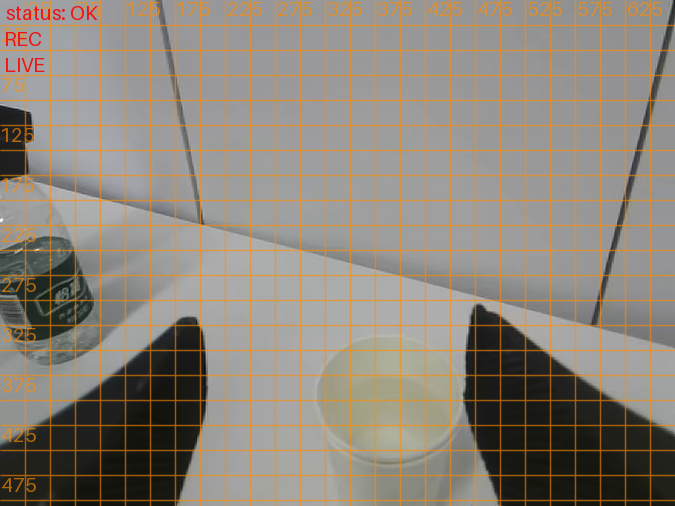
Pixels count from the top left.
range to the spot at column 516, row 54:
35.1 cm
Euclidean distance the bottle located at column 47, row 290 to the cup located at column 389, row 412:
25.1 cm
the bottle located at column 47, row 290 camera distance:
36.7 cm
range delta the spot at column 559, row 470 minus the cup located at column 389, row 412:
-24.6 cm
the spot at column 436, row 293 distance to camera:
44.4 cm
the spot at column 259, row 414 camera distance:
34.4 cm
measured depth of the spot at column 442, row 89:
38.6 cm
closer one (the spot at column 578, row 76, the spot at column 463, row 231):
The spot at column 578, row 76
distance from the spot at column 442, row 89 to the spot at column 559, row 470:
34.4 cm
